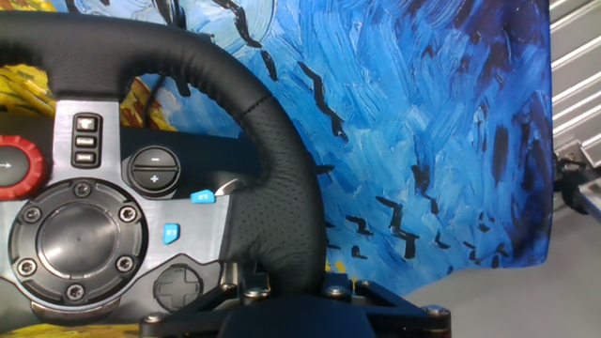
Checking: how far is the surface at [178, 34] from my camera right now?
25.3cm
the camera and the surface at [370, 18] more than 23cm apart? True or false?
True
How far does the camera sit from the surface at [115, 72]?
24.6cm
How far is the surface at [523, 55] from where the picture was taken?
37.9cm
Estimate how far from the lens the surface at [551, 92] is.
40.0cm
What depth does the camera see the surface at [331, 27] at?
35.2cm
